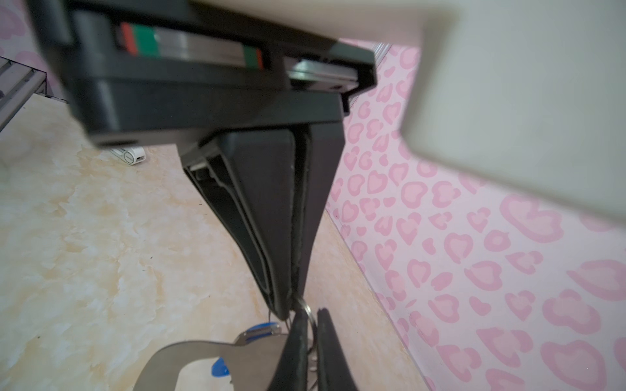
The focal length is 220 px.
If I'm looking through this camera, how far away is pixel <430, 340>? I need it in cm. Looks like 51 centimeters.
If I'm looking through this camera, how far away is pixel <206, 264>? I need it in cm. The depth is 38 centimeters.
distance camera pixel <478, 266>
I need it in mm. About 473 millimeters from the camera.
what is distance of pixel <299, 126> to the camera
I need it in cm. The depth is 7 centimeters.
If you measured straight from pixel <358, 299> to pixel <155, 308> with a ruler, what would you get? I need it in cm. Straight line: 42 centimeters.
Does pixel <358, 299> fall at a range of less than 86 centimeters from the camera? Yes
